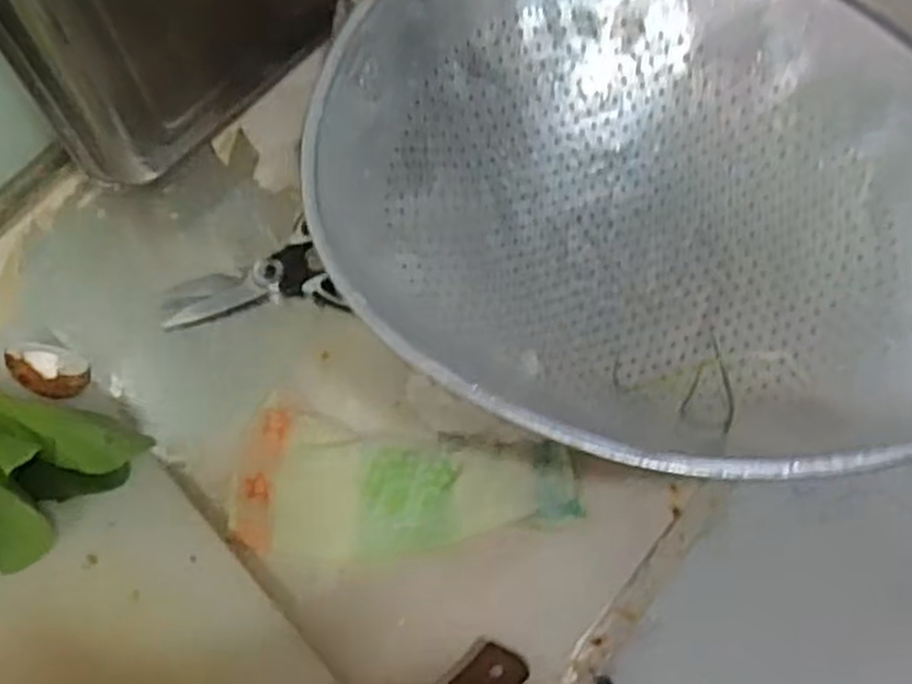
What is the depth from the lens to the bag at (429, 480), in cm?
57.4
